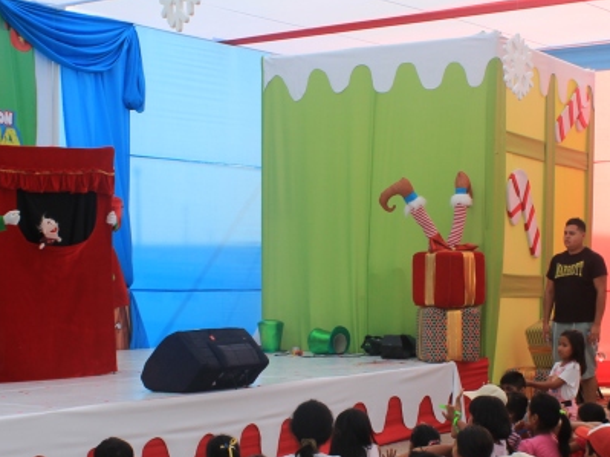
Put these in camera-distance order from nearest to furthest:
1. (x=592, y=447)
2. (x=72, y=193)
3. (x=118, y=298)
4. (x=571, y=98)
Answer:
1. (x=592, y=447)
2. (x=72, y=193)
3. (x=118, y=298)
4. (x=571, y=98)

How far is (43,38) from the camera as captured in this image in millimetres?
8647

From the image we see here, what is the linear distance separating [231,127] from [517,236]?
9.35 ft

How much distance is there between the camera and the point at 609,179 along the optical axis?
1095 cm

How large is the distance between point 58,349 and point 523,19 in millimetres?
5076

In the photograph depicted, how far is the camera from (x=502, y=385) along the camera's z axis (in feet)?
19.2

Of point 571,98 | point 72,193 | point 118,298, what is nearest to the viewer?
point 72,193

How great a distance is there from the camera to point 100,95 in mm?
9075

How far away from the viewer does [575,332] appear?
7.37 metres

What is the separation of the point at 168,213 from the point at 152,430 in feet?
13.5

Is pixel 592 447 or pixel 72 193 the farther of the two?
pixel 72 193

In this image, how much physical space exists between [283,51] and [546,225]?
10.3 ft

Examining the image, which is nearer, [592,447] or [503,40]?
[592,447]

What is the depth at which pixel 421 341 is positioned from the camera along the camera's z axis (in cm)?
828

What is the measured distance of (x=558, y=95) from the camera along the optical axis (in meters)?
9.53

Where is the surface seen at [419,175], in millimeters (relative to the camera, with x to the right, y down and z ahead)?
(890, -413, 8906)

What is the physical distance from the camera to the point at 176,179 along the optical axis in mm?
9750

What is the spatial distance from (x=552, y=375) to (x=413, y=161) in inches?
97.6

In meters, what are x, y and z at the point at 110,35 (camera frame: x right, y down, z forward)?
(-1.51, -1.49, 9.16)

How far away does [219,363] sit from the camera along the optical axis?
6.14 m

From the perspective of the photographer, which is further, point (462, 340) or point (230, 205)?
point (230, 205)

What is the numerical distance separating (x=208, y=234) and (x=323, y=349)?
5.54ft

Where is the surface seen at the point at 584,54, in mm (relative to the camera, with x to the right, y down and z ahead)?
(2670, -1658, 10978)
